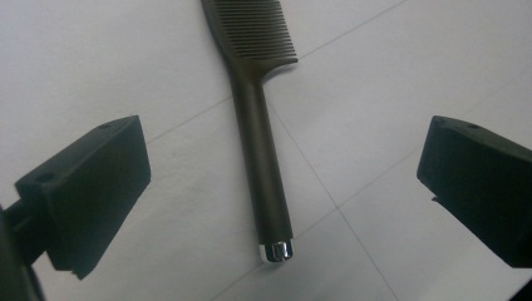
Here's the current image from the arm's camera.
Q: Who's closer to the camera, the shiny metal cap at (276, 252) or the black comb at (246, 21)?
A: The shiny metal cap
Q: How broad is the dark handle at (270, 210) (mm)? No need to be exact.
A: 17 millimeters
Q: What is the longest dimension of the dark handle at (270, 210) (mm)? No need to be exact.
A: 95 millimeters
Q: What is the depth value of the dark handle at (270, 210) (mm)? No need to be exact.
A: 149 millimeters
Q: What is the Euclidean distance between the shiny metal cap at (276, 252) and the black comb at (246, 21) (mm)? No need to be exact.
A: 142 millimeters
